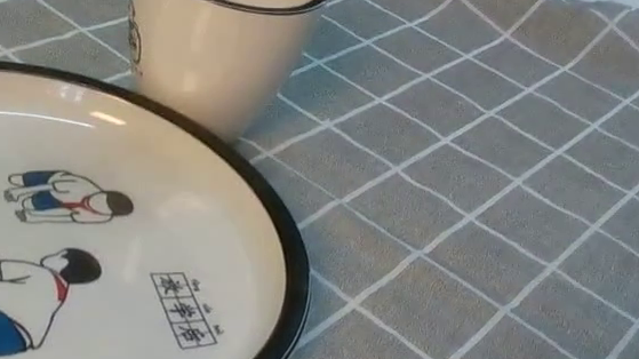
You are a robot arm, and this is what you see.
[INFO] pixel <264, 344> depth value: 32.6cm
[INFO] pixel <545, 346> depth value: 40.2cm
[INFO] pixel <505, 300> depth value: 41.9cm
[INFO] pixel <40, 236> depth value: 34.8cm
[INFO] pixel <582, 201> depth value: 50.5cm
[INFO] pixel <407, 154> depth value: 48.8cm
